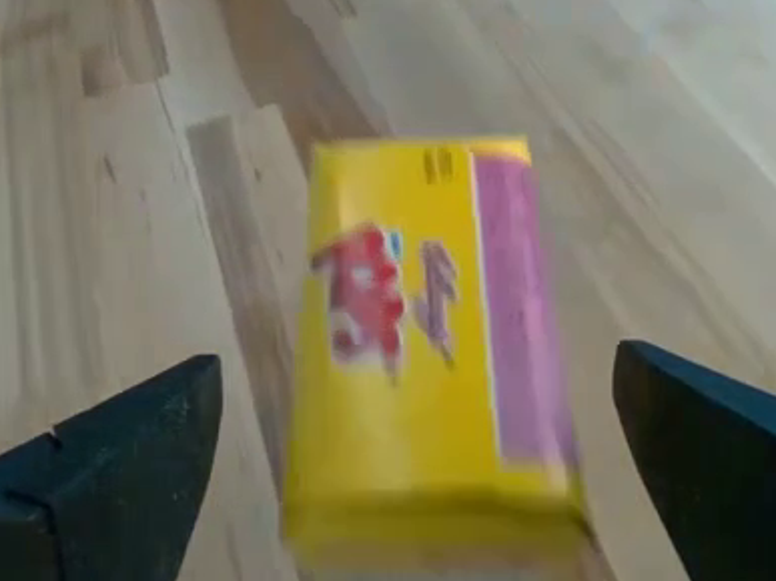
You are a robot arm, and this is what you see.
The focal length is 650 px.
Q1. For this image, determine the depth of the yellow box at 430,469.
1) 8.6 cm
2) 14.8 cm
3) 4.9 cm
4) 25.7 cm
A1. 1

